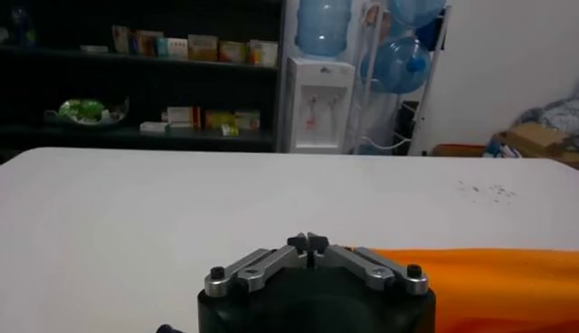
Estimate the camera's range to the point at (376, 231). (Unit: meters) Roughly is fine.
It's 0.43 m away.
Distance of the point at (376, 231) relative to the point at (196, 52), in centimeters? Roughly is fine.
Somewhere around 146 cm.
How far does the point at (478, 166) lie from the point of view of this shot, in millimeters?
676 mm or so.
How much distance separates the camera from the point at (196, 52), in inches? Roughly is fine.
Approximately 61 in.
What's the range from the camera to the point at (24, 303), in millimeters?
The depth is 288 mm.
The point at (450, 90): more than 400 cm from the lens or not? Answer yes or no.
no
